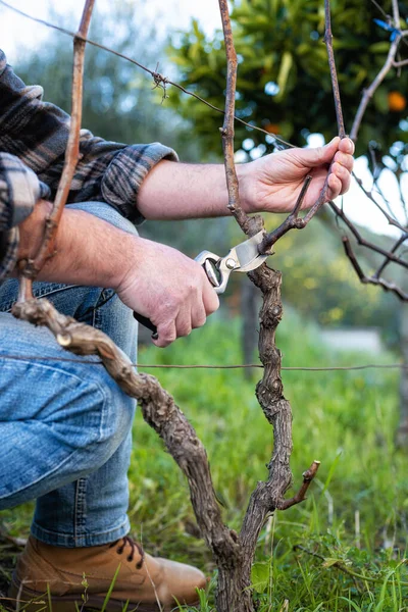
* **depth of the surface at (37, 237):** 4.0 ft.
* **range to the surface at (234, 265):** 4.4 ft.
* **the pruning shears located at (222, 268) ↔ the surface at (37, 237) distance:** 0.8 ft.
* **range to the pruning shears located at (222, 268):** 4.4 ft.
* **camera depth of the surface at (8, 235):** 3.9 ft.
